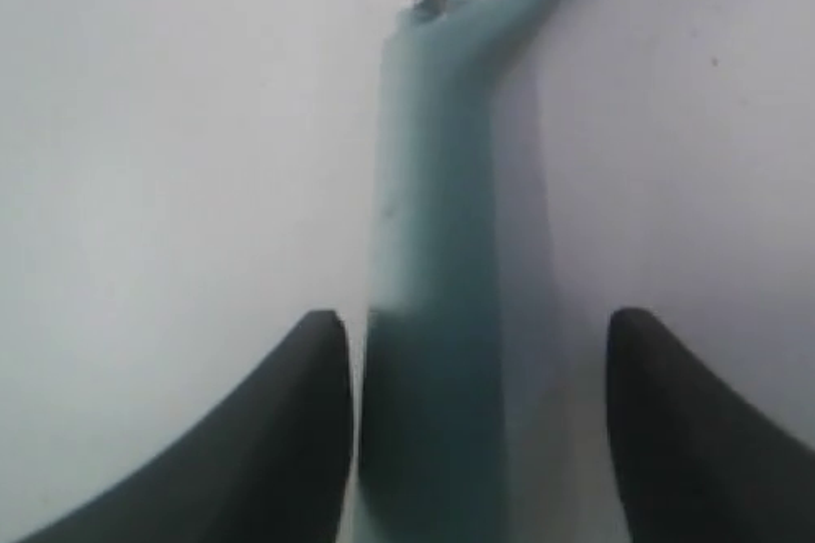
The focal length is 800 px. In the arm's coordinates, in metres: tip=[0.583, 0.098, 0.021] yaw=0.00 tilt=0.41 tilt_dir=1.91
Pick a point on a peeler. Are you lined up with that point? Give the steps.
Peeler: pixel (439, 211)
Spot straight below the gripper: (464, 374)
Offset right in the image ≈ -0.004 m
Offset up in the image ≈ 0.024 m
Image right, in the arm's axes = (cos(yaw), sin(yaw)) = (cos(0.00), sin(0.00)) = (1.000, 0.000)
Image up, in the arm's axes = (-sin(yaw), cos(yaw)) = (0.000, 1.000)
Move = offset right × image right + offset up × image up = -0.004 × (1.000, 0.000) + 0.024 × (0.000, 1.000) = (-0.004, 0.024) m
Goal = tip + move = (0.583, 0.098) + (-0.004, 0.024) = (0.579, 0.122) m
Length of the move = √((-0.004)² + 0.024²) = 0.024 m
Lined up (within 0.02 m)? 0.024 ≥ 0.02, so no
